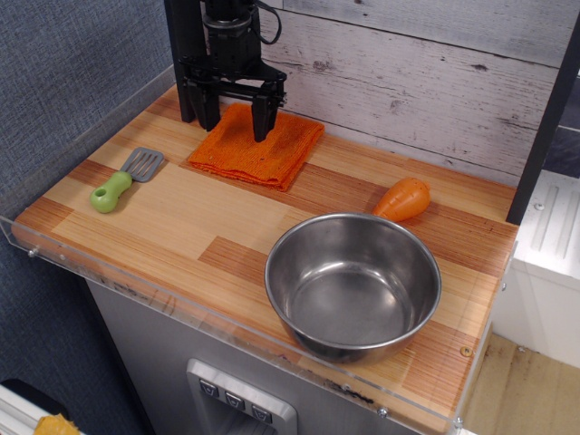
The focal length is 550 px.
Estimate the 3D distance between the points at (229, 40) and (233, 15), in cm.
2.1
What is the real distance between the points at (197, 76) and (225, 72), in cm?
3.6
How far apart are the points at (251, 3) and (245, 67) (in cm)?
5.5
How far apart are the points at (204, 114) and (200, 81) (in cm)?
3.2
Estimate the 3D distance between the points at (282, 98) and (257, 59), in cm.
4.6
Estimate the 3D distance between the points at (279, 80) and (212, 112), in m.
0.09
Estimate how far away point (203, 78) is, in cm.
50.7
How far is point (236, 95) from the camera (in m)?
0.50
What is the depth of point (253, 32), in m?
0.48
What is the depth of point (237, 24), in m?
0.45
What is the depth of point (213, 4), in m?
0.44
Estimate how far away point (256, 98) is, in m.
0.48
